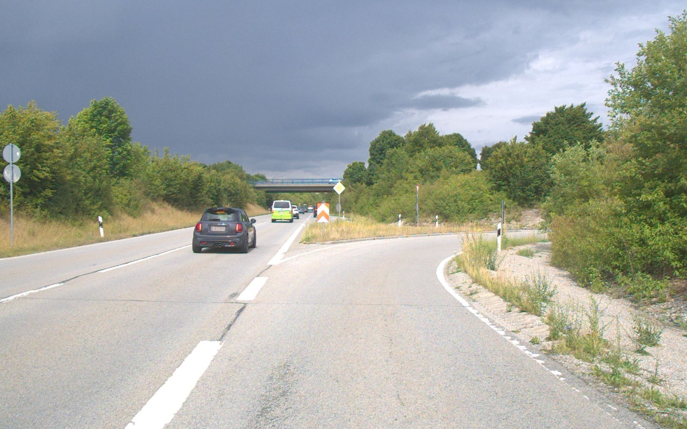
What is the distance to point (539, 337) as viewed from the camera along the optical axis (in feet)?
23.1

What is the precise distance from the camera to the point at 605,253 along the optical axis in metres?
13.0

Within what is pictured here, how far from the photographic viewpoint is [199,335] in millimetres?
7125

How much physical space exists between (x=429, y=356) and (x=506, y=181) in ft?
148

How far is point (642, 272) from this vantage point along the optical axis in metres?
11.4

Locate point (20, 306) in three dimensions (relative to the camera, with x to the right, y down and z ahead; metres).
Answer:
(-4.76, 1.29, 8.98)

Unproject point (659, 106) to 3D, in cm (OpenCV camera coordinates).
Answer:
(671, -219, 1282)

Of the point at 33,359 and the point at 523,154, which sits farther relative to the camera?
the point at 523,154

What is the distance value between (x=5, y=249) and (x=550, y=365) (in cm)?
1824

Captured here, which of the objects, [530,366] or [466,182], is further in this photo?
[466,182]

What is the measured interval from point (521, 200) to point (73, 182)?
108ft

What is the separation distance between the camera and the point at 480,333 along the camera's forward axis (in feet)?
24.2

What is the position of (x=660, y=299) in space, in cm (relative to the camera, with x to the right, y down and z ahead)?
(566, 144, 1078)

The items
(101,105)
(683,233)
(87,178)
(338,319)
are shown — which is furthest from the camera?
(101,105)

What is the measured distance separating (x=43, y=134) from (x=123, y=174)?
15.8m

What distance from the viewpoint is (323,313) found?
8593mm

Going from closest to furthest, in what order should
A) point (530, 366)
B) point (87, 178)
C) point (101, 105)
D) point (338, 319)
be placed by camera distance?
point (530, 366)
point (338, 319)
point (87, 178)
point (101, 105)

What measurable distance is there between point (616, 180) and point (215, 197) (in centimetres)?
6835

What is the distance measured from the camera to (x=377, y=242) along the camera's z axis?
2505 cm

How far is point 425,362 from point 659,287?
7.05 meters

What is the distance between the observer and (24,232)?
25829 mm

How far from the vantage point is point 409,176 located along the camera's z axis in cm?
6014

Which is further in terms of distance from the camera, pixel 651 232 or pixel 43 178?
pixel 43 178
